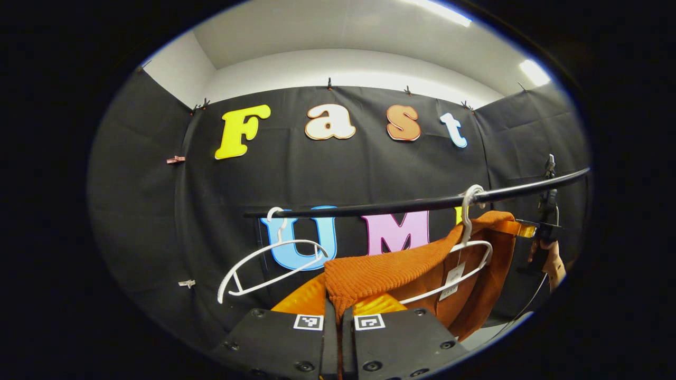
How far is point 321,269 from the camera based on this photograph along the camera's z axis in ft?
2.11

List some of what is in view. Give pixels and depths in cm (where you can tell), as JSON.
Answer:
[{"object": "white hanger", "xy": [465, 264]}, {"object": "orange garment", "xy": [381, 271], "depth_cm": 11.6}]

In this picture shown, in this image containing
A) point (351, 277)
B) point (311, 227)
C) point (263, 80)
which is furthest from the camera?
point (263, 80)

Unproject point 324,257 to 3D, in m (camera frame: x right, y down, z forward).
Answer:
(-0.056, 0.304, 0.650)

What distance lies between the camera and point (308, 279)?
636 mm

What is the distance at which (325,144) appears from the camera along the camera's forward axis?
29.44 inches

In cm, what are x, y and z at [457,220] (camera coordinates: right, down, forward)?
(65.3, 16.8, 73.9)

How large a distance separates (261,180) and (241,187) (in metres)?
0.10

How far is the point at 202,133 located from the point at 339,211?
1.00 metres

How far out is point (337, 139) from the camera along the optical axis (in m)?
0.76

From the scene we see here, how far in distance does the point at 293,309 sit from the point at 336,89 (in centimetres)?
106.7

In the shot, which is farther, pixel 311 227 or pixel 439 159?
pixel 439 159

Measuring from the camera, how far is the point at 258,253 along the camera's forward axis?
294mm

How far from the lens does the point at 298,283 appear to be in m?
0.63

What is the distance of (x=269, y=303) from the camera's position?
1.994 feet

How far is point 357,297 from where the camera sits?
0.290 feet

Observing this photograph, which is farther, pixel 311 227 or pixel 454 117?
pixel 454 117

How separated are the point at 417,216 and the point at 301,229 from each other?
0.53m
